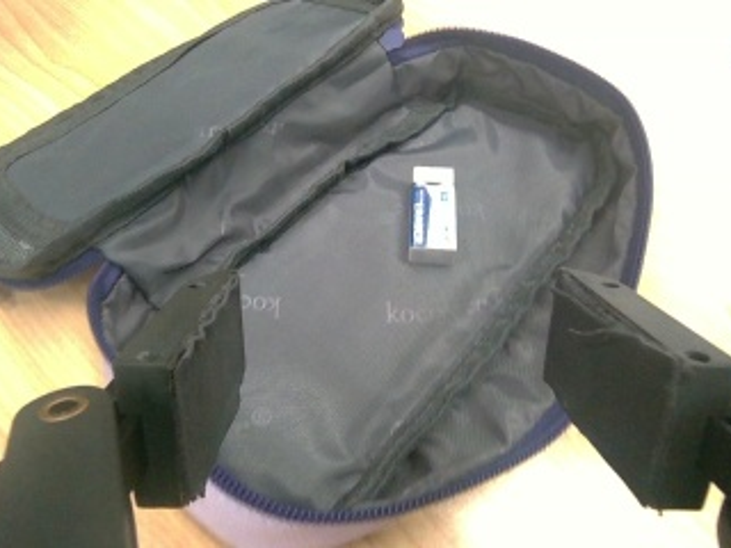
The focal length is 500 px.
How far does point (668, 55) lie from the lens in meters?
0.285

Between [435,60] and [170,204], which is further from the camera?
[435,60]

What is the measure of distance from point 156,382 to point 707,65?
0.333m

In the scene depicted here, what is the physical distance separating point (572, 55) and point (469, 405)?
224mm

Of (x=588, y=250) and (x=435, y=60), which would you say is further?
(x=435, y=60)

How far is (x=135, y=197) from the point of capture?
17.6 cm

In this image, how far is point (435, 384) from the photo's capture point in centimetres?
16.5

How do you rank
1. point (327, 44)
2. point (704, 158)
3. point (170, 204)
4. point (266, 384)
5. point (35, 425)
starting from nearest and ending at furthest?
point (35, 425)
point (266, 384)
point (170, 204)
point (327, 44)
point (704, 158)

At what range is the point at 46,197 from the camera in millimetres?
187

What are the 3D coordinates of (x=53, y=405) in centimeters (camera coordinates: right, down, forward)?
(-4.1, 1.7, 6.4)

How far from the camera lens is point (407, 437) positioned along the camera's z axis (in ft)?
0.505

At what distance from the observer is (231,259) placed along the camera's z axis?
19.1 centimetres

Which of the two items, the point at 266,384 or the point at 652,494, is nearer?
the point at 652,494

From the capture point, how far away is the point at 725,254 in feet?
0.692

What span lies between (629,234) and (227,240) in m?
0.148

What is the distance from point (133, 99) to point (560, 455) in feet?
0.768

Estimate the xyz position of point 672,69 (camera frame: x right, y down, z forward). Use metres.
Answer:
(0.171, -0.114, 0.278)

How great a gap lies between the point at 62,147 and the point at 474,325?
0.625 ft

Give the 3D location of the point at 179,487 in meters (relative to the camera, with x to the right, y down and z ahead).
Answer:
(-0.026, 0.030, 0.069)

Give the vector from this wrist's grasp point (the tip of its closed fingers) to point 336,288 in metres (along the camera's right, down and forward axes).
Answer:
(-0.017, -0.003, 0.077)

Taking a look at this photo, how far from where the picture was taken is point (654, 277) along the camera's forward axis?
0.204 metres

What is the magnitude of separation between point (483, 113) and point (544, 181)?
0.169ft

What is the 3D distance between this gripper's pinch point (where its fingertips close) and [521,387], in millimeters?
67

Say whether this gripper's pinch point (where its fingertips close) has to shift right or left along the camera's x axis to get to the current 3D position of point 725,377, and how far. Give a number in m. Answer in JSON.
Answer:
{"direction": "right", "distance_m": 0.042}

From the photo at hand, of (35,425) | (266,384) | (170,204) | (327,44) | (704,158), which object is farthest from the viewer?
(704,158)

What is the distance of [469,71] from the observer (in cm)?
23.7

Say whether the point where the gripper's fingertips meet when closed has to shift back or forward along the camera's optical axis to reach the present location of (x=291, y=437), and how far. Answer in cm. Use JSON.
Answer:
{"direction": "forward", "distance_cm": 4.1}
